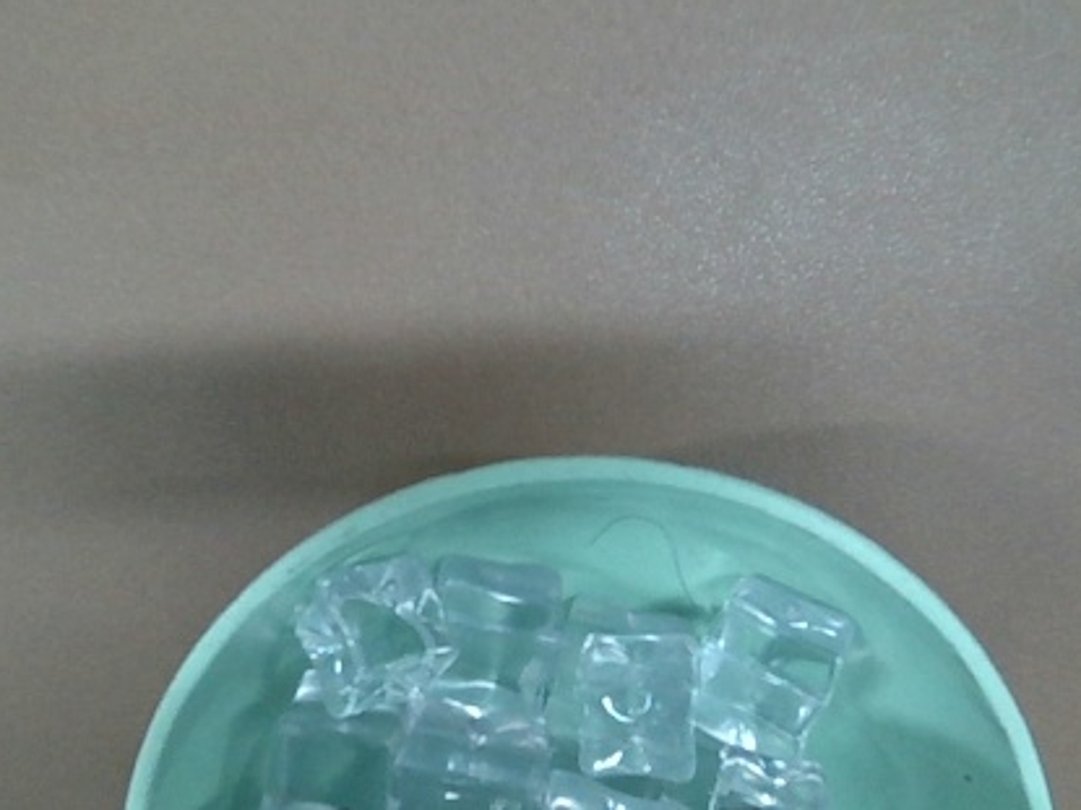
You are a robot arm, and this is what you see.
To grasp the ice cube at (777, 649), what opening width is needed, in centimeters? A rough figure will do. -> The ice cube at (777, 649) is approximately 2cm in width.
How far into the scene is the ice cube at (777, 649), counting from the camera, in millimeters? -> The distance from the camera to the ice cube at (777, 649) is 173mm.
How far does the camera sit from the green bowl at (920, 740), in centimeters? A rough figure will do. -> The depth of the green bowl at (920, 740) is 16cm.
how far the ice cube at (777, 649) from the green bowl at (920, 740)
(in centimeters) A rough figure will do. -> The ice cube at (777, 649) and the green bowl at (920, 740) sit about 3cm from each other.
